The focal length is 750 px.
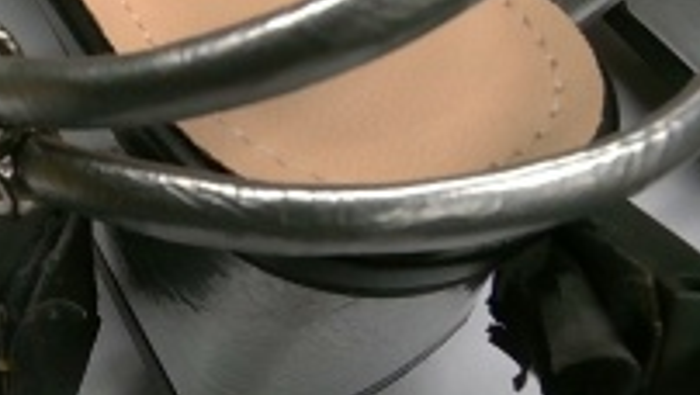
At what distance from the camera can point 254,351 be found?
0.08 meters

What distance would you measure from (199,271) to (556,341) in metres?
0.04

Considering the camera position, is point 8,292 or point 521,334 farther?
point 521,334

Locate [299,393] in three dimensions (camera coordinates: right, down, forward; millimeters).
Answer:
(-6, 22, 87)

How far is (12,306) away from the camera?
2.53 inches

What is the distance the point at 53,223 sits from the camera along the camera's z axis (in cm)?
7.5

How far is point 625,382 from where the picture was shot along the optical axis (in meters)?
0.07

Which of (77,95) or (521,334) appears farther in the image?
(521,334)

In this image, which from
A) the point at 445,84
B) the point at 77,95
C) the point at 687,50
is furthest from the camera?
the point at 687,50

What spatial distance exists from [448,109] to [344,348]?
0.03 m

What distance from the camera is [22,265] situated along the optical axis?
6.8 centimetres

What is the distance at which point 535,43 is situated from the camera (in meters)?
0.08

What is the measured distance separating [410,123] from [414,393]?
0.07 m

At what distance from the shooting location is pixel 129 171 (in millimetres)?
55

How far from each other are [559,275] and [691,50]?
0.11 meters

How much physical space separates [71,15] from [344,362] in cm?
4.7

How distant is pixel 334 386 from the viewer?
0.09m

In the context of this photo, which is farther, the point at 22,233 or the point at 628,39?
the point at 628,39

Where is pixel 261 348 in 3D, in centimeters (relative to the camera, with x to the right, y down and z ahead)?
(-0.9, 1.6, 7.8)

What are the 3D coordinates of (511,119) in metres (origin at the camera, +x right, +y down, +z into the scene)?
(0.015, -0.008, 0.075)

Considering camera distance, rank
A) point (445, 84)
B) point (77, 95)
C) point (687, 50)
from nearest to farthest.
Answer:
point (77, 95) < point (445, 84) < point (687, 50)

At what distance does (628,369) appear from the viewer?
0.07 m
